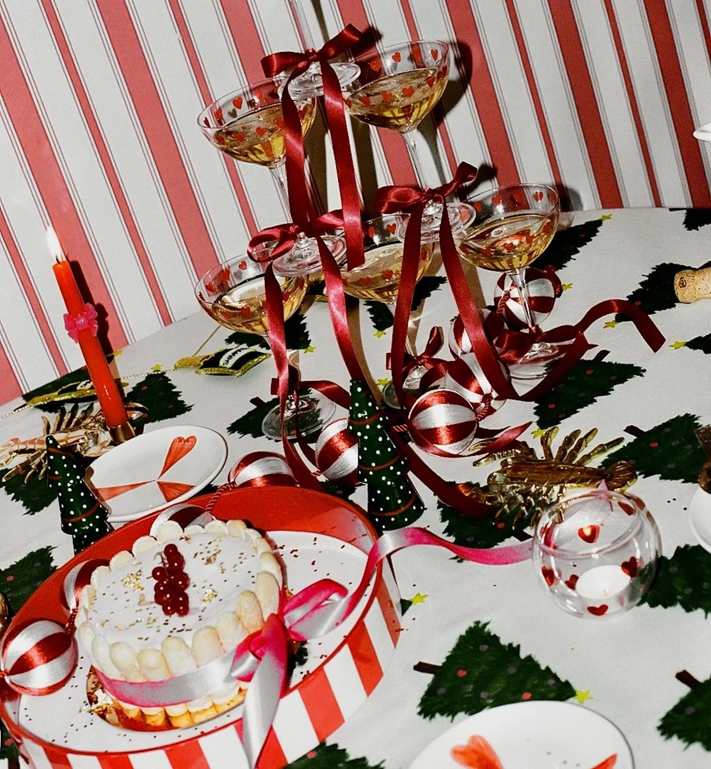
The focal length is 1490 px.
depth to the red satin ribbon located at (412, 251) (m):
1.19
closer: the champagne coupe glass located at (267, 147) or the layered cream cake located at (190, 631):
layered cream cake
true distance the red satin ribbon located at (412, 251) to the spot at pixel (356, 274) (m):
0.08
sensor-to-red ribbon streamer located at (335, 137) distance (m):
1.23
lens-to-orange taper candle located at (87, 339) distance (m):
1.36
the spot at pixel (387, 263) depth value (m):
1.27
